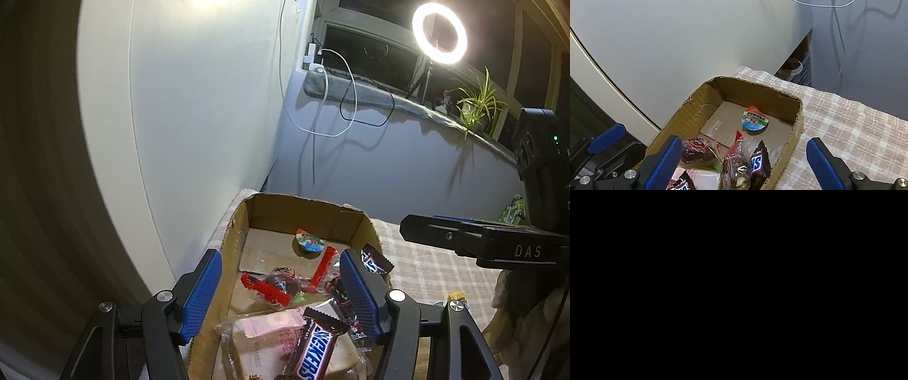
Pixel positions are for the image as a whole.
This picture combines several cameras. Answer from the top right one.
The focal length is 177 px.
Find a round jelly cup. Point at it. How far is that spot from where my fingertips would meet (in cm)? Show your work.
Where the fingertips would meet: at (744, 140), depth ≈ 12.9 cm
Round jelly cup: at (754, 122), depth ≈ 25.7 cm
Ahead = object depth - fingertip depth = 25.7 - 12.9 = 12.8 cm
Right of the fingertips ≈ 1.6 cm
Down from the fingertips ≈ 0.9 cm
Distance = sqrt(ahead^2 + right^2 + down^2) = sqrt(12.8^2 + 1.6^2 + 0.9^2) = 12.9 cm
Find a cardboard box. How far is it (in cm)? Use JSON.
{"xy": [795, 130], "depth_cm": 19.6}
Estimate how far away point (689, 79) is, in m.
0.32
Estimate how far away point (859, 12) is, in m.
0.45
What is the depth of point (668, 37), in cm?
26.3
